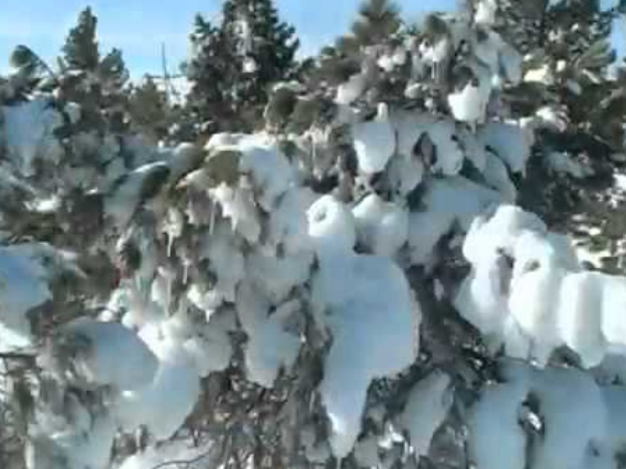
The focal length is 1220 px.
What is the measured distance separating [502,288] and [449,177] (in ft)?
2.46

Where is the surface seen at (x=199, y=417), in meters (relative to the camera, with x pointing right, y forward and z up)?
(-0.43, 4.59, -0.69)

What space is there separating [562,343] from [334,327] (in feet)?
2.61

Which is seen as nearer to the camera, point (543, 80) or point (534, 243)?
point (534, 243)

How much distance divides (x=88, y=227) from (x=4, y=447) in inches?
31.7

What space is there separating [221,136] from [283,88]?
1.77ft

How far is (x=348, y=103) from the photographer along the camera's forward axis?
451cm

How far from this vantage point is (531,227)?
390cm

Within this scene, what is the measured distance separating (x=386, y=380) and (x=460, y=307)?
0.53m

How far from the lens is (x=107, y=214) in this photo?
4.08 m

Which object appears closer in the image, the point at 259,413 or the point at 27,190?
the point at 27,190

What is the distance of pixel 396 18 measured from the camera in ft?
14.7

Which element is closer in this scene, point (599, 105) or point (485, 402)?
point (485, 402)

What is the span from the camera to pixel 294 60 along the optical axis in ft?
83.7

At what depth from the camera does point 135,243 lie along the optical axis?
13.1 feet

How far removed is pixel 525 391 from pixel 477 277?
48cm

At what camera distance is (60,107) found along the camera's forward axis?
171 inches

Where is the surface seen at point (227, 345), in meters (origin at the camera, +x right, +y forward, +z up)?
(-0.29, 4.20, -0.38)

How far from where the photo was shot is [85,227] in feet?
14.0

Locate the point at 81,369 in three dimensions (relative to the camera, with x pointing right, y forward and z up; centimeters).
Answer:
(-70, 371, -41)

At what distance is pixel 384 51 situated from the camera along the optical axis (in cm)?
450
